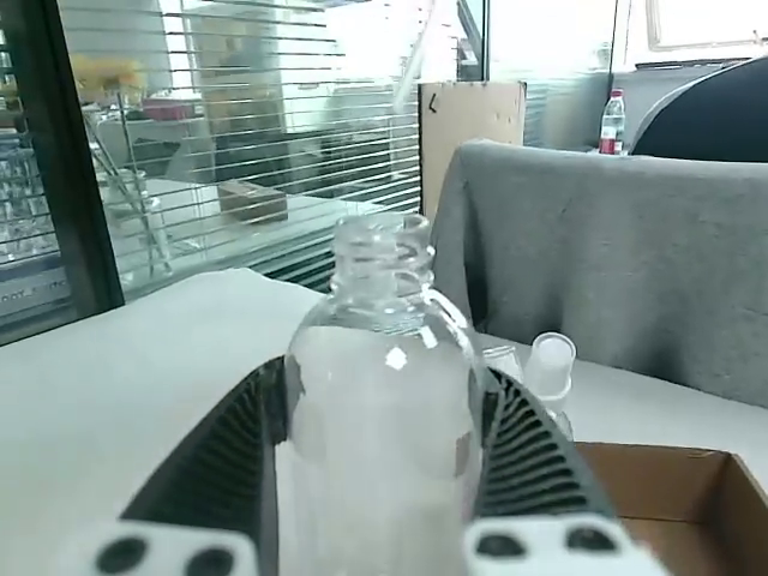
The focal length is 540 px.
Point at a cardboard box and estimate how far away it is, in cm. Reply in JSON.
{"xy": [691, 503], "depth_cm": 32.3}
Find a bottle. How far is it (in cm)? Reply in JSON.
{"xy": [385, 371], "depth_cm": 11.2}
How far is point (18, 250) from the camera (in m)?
0.675
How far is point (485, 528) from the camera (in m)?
0.076
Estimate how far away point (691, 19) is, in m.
1.919
